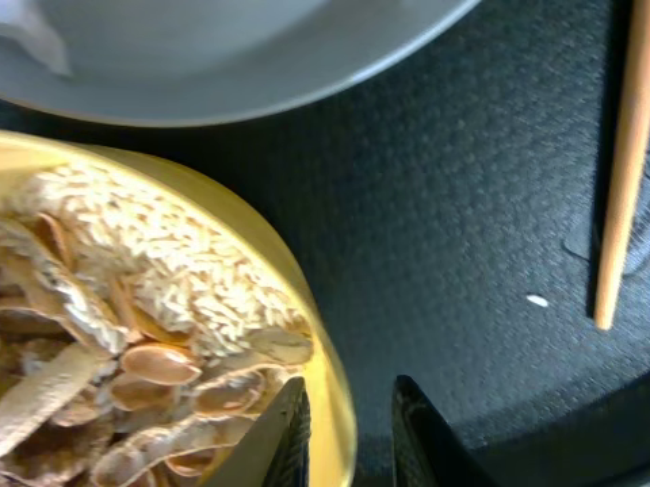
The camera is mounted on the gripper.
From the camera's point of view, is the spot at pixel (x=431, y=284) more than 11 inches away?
No.
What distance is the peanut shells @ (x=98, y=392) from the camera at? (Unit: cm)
~12.5 centimetres.
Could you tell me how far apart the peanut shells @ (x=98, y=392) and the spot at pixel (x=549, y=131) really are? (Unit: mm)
~141 millimetres.
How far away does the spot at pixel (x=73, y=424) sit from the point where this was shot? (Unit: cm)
~12.3 centimetres.
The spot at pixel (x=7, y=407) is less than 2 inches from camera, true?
No.
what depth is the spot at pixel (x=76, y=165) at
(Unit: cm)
~11.4 centimetres.
